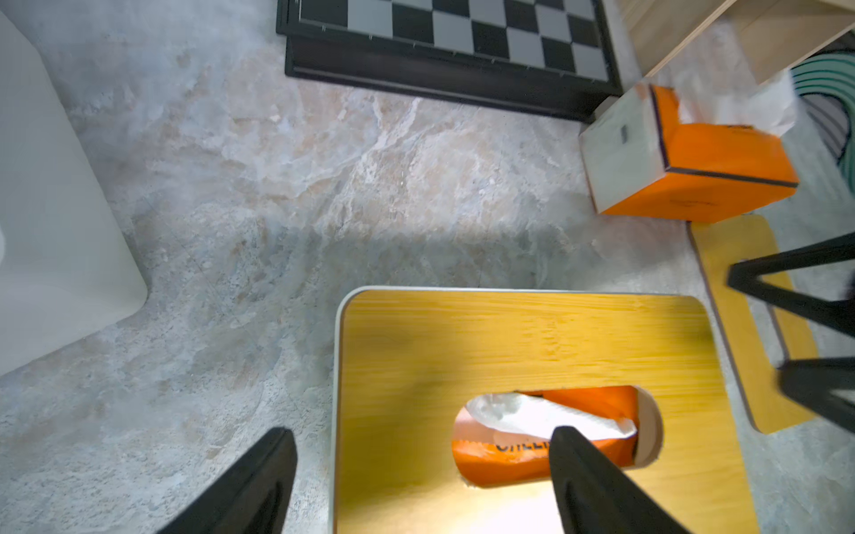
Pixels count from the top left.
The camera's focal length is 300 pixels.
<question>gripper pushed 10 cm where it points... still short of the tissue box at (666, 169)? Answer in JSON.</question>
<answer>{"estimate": true}</answer>
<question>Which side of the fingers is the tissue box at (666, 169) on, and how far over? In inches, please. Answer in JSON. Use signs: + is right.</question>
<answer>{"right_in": 7.5}</answer>
